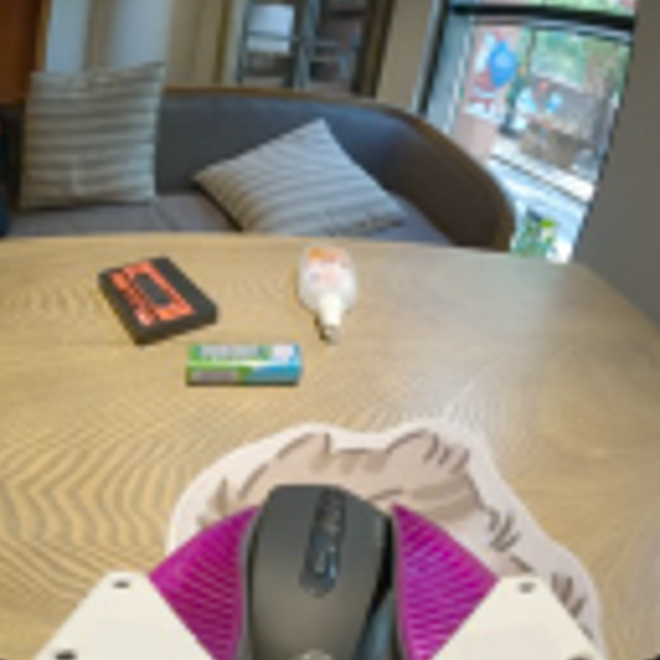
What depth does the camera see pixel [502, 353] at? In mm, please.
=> 447 millimeters
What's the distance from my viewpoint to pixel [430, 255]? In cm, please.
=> 63.5 centimeters
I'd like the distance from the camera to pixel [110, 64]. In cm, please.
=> 192.2 centimeters
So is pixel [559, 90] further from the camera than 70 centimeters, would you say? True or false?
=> True
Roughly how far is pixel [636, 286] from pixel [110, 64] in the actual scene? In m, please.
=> 2.571 meters
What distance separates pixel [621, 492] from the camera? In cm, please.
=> 30.1 centimeters
